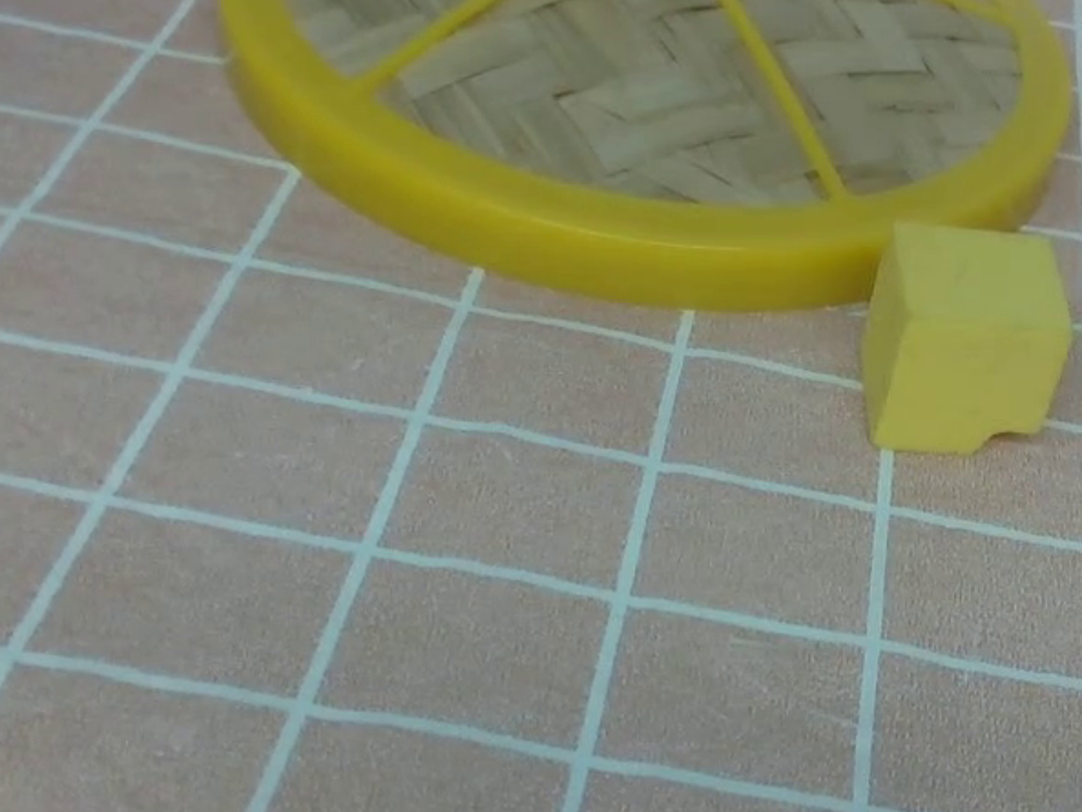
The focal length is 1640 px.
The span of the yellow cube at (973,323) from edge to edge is 4.2 centimeters.
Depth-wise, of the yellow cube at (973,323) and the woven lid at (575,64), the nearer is the yellow cube.
